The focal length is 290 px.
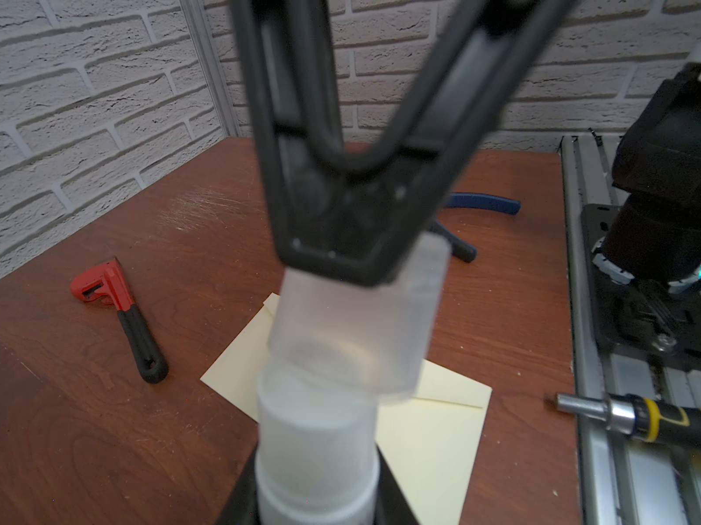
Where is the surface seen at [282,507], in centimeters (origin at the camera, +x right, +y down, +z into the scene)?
(-1.5, 4.9, 6.1)

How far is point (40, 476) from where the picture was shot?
202 millimetres

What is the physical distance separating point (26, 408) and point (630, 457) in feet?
1.612

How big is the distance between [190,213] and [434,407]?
1.504 feet

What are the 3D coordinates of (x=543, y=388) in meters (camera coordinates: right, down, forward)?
(0.146, 0.091, 0.242)

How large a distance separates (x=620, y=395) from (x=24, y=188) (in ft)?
2.530

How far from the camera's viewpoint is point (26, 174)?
0.429m

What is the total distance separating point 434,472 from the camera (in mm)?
201

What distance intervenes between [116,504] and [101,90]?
63.7 centimetres

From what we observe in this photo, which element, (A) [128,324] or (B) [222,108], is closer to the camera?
(A) [128,324]

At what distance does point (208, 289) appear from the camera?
0.343 m

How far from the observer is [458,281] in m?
0.330

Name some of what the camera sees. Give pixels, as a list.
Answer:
- white glue stick (313, 436)

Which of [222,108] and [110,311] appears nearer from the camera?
[110,311]

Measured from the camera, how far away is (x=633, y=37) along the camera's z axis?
45.7 cm

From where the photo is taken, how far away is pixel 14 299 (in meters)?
0.357

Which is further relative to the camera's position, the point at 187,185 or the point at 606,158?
the point at 187,185

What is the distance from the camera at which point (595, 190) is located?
429 mm
